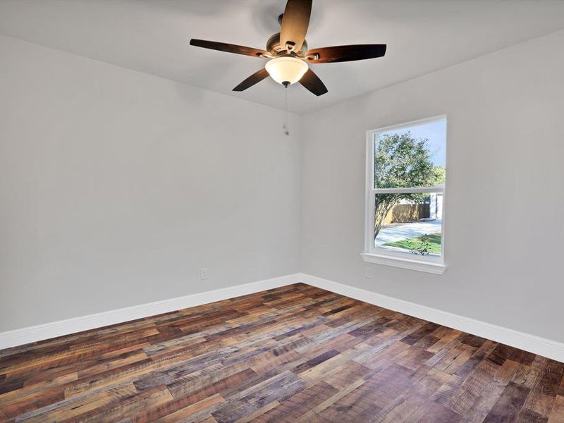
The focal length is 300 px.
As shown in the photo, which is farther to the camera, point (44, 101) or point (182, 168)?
point (182, 168)

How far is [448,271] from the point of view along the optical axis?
9.67 ft

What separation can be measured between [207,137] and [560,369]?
12.4 ft

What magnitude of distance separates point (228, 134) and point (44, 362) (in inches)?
110

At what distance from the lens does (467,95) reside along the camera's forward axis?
109 inches

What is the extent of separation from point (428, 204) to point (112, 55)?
11.1 feet

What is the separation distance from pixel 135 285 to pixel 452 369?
2902mm

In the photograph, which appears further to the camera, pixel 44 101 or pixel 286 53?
pixel 44 101

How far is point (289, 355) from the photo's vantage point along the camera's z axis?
237cm

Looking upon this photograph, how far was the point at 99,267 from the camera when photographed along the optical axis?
2.81m

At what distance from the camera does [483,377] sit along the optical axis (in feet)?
6.91

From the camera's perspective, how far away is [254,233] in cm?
398

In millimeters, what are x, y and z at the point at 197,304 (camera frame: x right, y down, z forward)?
(-986, 1080, 3426)

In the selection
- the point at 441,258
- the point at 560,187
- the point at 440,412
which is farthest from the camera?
the point at 441,258

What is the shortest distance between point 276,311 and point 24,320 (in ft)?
7.44

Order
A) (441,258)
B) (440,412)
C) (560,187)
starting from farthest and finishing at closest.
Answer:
1. (441,258)
2. (560,187)
3. (440,412)

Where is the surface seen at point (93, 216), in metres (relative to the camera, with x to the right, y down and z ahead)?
(-1.77, 0.04, 2.76)

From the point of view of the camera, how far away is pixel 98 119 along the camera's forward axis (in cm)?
277

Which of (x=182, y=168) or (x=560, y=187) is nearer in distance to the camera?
(x=560, y=187)

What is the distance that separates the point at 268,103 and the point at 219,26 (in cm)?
178

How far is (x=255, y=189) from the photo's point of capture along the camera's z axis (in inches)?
156

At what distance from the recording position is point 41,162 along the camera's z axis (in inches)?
99.1

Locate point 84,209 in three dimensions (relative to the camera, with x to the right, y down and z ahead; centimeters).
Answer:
(-183, -2, 272)
